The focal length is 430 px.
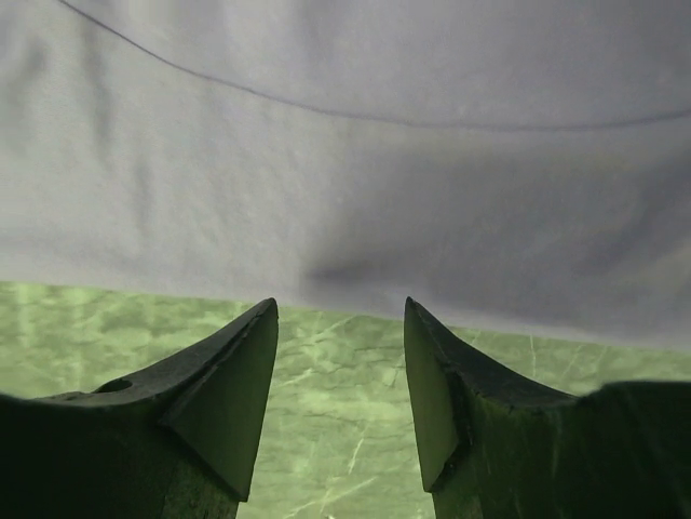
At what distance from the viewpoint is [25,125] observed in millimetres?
157

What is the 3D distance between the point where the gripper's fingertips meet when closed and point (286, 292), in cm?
3.7

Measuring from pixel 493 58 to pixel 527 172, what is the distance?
0.037 meters

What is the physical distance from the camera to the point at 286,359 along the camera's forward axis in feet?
0.644

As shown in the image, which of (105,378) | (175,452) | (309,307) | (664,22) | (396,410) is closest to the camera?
(175,452)

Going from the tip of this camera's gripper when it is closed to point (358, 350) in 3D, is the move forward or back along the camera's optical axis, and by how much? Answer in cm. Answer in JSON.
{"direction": "forward", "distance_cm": 3.9}

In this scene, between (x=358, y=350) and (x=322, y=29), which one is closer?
(x=322, y=29)

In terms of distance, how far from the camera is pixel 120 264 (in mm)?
183

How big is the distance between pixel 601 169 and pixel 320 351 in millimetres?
131

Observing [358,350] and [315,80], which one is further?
[358,350]

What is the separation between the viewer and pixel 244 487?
0.107 m

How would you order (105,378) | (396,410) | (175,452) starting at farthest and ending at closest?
(105,378)
(396,410)
(175,452)

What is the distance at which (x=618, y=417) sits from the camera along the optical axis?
0.108 feet

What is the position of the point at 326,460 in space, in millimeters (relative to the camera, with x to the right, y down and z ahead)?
(-15, 110, 229)

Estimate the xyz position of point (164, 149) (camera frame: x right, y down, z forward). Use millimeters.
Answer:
(-69, -39, 154)

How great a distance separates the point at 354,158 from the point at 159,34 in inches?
2.91

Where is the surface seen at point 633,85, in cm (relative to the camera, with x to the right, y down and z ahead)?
(8.2, -5.0, 12.3)

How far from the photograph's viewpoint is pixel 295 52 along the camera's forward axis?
13.2 centimetres

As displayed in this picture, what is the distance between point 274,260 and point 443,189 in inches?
2.81

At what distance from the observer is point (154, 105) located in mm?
147

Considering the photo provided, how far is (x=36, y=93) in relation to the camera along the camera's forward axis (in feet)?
0.493

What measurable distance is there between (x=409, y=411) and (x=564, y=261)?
100 mm

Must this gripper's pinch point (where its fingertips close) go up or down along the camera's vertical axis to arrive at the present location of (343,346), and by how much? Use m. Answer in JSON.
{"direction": "down", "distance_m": 0.021}

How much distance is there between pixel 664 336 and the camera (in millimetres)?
161

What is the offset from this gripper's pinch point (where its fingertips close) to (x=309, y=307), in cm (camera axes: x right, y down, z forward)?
(-1.4, 0.3, 3.1)

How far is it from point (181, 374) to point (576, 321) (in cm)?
14.5

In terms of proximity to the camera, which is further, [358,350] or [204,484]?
[358,350]
